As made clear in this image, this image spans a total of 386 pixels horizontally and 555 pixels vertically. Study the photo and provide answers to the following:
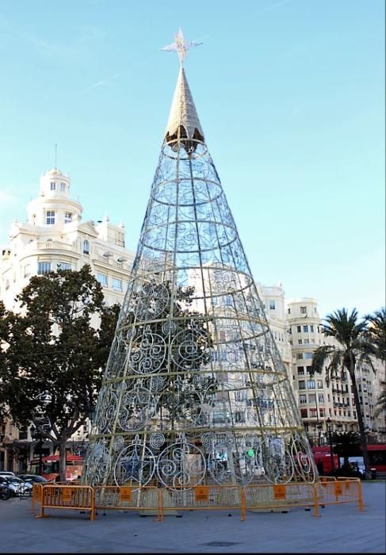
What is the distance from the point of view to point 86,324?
32312 millimetres

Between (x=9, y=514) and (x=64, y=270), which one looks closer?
(x=9, y=514)

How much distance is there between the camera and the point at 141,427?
1766cm

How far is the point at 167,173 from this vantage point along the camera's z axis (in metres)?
21.1

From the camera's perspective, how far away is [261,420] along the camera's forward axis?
707 inches

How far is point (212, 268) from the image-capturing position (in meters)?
19.4

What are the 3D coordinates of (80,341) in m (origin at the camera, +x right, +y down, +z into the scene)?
(-5.57, 3.16, 31.31)

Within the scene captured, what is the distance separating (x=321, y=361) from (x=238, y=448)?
77.9 ft

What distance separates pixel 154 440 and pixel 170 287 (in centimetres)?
472

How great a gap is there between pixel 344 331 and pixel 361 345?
1.40m

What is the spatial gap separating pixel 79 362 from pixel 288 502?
16203mm

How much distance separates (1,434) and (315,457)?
1011 inches

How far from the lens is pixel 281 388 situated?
19031 mm

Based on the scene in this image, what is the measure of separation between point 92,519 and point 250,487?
13.7ft

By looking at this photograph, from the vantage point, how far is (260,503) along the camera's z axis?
53.5 feet

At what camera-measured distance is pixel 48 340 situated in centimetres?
3188

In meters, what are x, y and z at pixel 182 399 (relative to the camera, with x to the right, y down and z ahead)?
(-0.31, 3.64, 18.94)

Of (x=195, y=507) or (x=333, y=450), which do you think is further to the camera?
(x=333, y=450)

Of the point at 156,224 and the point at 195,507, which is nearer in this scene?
the point at 195,507

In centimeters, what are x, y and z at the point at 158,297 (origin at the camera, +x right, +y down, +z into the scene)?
(-103, 61, 1917)

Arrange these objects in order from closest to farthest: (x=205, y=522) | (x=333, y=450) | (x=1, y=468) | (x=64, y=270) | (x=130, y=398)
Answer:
1. (x=205, y=522)
2. (x=130, y=398)
3. (x=64, y=270)
4. (x=333, y=450)
5. (x=1, y=468)

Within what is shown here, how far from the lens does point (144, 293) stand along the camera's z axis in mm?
19641

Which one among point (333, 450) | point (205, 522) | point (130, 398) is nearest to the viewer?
point (205, 522)
